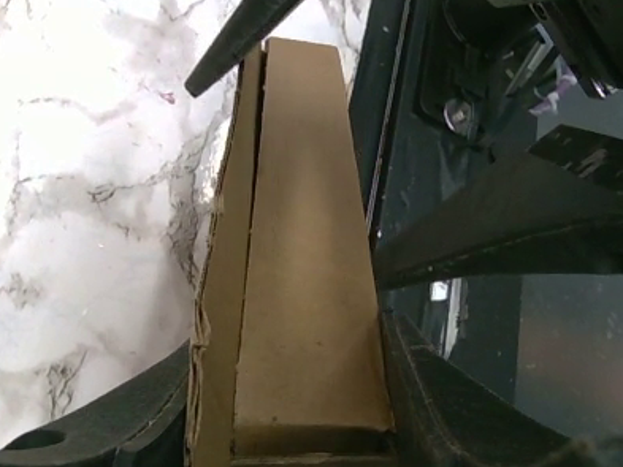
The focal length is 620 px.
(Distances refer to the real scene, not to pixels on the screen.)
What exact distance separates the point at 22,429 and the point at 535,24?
1.326 ft

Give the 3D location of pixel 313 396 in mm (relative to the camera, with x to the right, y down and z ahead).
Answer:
(0, 30, 114)

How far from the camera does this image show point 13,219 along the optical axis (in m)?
0.294

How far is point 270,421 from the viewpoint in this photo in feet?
0.353

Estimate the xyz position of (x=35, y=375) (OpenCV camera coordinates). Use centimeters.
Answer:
(-12.3, 6.4, 28.0)

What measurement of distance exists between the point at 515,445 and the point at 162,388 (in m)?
0.053

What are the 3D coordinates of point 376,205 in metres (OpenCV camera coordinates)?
(0.042, -0.018, 0.401)

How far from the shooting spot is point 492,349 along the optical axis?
40.6 cm

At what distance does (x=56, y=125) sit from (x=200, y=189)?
78 mm

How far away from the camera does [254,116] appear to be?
19.4 centimetres

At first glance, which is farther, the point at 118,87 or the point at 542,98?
the point at 542,98

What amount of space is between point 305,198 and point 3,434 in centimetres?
19.2

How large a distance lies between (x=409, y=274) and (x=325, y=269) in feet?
0.110

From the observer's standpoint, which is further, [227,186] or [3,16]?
[3,16]

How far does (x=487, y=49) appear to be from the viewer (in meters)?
0.462

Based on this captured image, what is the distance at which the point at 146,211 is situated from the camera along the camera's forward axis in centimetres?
32.5

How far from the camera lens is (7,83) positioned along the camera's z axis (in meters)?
0.309

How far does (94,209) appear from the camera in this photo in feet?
1.025

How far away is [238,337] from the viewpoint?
12.3 centimetres

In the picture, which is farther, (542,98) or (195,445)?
(542,98)

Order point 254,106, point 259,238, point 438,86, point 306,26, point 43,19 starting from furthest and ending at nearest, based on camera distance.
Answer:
point 438,86 → point 306,26 → point 43,19 → point 254,106 → point 259,238

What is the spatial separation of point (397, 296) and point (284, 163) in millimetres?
225

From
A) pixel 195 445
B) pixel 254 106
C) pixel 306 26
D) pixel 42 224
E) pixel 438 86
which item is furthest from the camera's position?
pixel 438 86
